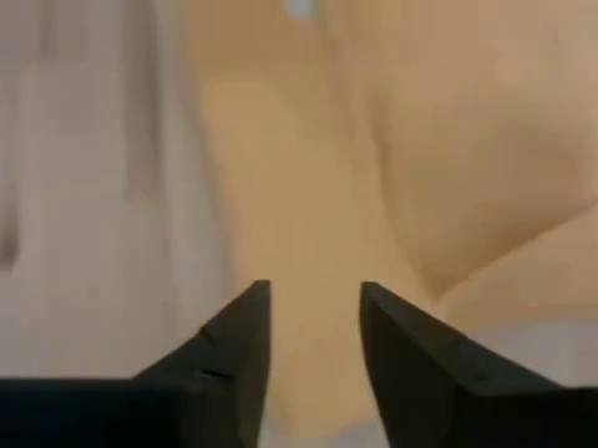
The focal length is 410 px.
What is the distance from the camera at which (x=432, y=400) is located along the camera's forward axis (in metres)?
0.068

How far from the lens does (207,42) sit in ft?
0.878

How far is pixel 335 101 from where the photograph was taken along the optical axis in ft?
0.874

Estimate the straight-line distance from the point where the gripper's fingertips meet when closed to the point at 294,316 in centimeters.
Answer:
13.7

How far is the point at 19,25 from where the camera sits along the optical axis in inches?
10.29

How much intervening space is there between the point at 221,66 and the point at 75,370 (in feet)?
0.682

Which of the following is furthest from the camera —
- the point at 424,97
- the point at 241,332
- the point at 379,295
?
the point at 424,97

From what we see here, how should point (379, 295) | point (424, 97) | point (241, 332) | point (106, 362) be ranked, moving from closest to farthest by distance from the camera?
point (241, 332)
point (379, 295)
point (106, 362)
point (424, 97)

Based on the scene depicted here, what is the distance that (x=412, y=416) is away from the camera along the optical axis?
0.075m

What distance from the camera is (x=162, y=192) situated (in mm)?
249

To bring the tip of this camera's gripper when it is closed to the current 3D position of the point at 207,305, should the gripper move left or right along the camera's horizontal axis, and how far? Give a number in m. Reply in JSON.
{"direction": "left", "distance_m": 0.060}

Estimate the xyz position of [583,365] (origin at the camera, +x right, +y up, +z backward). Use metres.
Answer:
(0.171, -0.085, -0.248)

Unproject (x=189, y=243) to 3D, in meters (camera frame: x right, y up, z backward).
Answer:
(-0.067, -0.012, -0.244)

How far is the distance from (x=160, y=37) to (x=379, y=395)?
264mm

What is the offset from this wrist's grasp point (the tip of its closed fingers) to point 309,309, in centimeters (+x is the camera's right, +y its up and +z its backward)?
(0.0, -3.2, -13.3)

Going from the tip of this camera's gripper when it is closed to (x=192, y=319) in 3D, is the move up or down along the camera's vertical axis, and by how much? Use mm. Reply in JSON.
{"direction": "down", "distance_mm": 37}

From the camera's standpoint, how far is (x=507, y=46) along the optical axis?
277 mm

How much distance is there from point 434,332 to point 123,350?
0.679ft

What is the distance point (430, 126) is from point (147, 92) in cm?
18.5

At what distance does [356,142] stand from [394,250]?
0.073 meters

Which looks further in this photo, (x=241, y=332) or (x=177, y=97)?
(x=177, y=97)

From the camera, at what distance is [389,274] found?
249 mm

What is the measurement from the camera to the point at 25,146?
0.813 ft

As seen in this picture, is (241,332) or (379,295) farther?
(379,295)

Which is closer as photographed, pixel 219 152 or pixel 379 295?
pixel 379 295

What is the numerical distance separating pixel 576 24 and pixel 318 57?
0.181 meters

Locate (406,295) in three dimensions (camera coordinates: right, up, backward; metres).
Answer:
(0.065, -0.043, -0.247)
